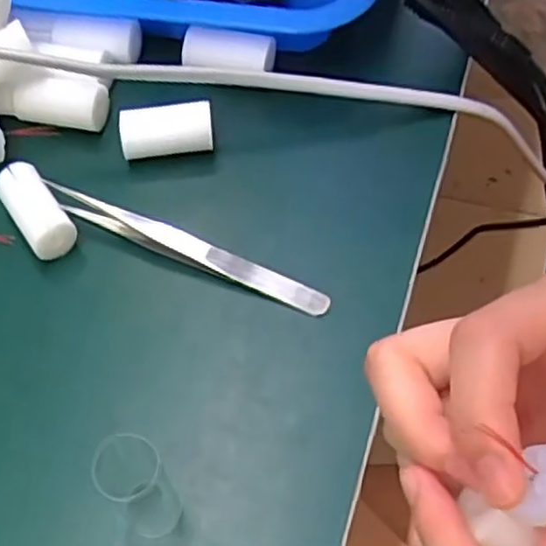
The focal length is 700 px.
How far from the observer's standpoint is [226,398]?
0.850ft

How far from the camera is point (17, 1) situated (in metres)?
0.338

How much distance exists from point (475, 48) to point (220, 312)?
0.160m

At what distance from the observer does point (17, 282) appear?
0.292 metres

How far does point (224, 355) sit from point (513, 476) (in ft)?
0.433

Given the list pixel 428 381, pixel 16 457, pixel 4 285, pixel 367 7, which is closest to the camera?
pixel 428 381

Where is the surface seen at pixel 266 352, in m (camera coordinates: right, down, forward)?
(-0.003, 0.031, 0.271)

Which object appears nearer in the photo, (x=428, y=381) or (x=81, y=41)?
(x=428, y=381)

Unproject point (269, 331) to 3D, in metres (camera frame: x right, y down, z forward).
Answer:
(-0.002, 0.024, 0.276)

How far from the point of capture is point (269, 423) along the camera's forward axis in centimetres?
25.5

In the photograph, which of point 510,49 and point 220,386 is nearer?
point 220,386

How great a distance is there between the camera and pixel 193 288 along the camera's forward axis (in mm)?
291

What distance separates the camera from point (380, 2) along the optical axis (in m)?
0.334

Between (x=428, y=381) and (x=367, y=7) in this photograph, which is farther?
(x=367, y=7)

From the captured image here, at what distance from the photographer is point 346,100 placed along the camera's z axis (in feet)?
1.073

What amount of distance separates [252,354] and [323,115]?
0.120 meters

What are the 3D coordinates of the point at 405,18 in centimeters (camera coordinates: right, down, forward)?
(5.6, -10.8, 34.0)

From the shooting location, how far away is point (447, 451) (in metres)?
0.183

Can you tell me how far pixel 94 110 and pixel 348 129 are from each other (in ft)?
0.378

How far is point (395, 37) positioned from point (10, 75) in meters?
0.176

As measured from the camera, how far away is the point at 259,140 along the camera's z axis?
0.334m

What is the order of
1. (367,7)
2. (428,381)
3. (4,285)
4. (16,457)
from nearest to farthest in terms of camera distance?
(428,381) < (16,457) < (4,285) < (367,7)

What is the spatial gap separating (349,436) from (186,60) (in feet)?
0.634
